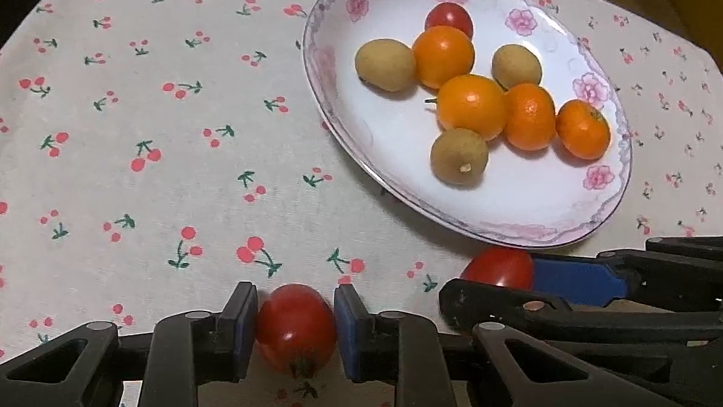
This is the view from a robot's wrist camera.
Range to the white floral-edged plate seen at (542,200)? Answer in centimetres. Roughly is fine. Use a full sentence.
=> From the viewpoint of this photo, the white floral-edged plate seen at (542,200) is 21 cm away.
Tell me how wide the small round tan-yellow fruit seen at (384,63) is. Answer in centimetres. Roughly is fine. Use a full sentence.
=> The physical width of the small round tan-yellow fruit seen at (384,63) comes out to 3 cm.
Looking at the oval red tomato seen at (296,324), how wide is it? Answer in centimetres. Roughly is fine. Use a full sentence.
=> The real-world width of the oval red tomato seen at (296,324) is close to 3 cm.
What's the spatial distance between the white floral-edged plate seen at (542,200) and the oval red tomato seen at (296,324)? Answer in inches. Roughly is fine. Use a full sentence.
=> The actual distance between the white floral-edged plate seen at (542,200) and the oval red tomato seen at (296,324) is close to 6 in.
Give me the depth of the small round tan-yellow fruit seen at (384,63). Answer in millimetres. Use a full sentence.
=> Measured from the camera, the small round tan-yellow fruit seen at (384,63) is 208 mm away.
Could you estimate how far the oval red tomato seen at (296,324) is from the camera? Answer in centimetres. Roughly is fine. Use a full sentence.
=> The oval red tomato seen at (296,324) lies at roughly 14 cm from the camera.
